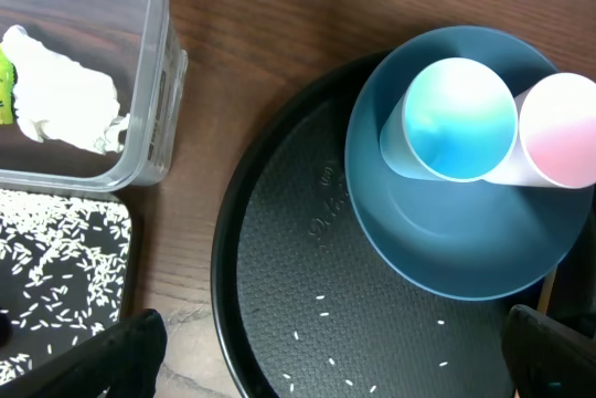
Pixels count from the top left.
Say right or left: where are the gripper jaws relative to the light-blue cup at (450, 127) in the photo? left
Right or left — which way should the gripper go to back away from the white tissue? right
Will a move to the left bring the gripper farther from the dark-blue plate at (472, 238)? yep
